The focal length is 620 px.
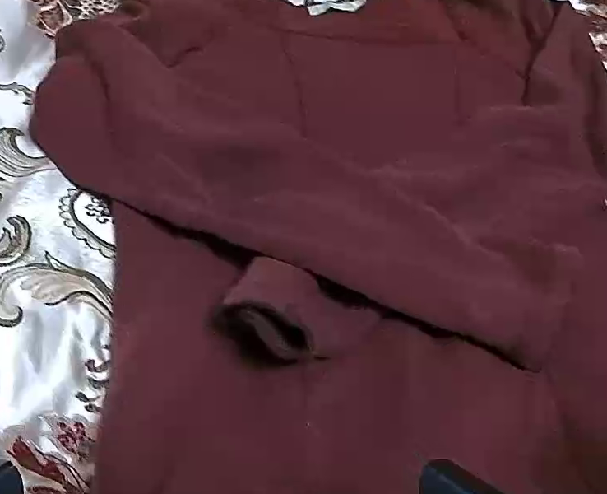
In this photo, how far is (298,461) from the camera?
9.34 inches

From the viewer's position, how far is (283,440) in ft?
0.804

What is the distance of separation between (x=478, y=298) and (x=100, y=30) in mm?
309

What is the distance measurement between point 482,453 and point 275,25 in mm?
362

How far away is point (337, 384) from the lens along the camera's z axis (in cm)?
27.5

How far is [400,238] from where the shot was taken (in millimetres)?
330

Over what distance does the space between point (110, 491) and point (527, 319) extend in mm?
206

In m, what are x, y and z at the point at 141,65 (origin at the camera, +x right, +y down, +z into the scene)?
(-0.103, -0.122, 0.387)

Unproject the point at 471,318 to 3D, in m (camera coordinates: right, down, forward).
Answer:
(0.082, 0.033, 0.293)

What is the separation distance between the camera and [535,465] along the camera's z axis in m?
0.248

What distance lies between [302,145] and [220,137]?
5.2 centimetres

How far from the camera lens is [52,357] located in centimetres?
26.6

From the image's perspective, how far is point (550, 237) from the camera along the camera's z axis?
0.375 meters

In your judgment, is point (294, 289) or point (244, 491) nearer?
point (244, 491)

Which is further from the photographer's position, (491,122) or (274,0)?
(274,0)

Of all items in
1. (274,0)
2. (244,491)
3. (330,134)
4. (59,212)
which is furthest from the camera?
(274,0)

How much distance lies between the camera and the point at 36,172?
13.78 inches

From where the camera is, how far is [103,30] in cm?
40.8

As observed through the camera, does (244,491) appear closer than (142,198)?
Yes

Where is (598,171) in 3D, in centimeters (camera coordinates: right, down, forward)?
(21.9, -6.0, 42.0)

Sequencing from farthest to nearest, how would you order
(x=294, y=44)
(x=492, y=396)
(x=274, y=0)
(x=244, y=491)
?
(x=274, y=0), (x=294, y=44), (x=492, y=396), (x=244, y=491)

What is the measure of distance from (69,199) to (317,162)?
0.147 m

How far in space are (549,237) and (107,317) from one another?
0.886ft
